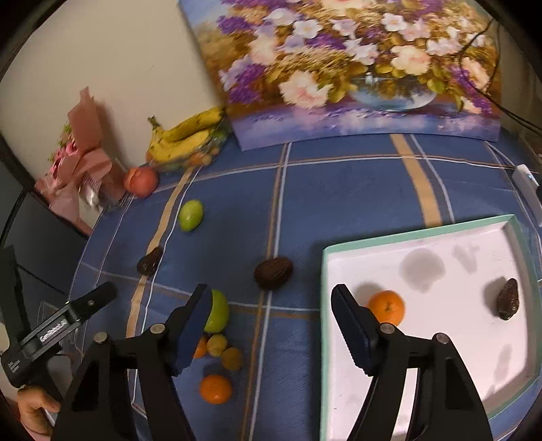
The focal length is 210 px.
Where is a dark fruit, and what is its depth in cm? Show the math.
Position in the image: (271, 273)
Edge pixels: (257, 283), (290, 261)
Size in pixels = √((290 − 257)² + (283 − 261)²) = 40 px
Real size ≈ 4.3 cm
Depth = focal length × real size / size in pixels = 210 × 4.3 / 40 = 22.6 cm
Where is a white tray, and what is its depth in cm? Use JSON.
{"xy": [435, 271], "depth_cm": 17.0}
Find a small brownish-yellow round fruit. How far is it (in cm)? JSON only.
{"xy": [232, 357], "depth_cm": 18.2}
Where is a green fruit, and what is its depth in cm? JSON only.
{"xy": [219, 316], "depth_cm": 20.4}
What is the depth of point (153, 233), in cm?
35.4
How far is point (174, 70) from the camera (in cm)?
31.6
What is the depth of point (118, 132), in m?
0.45
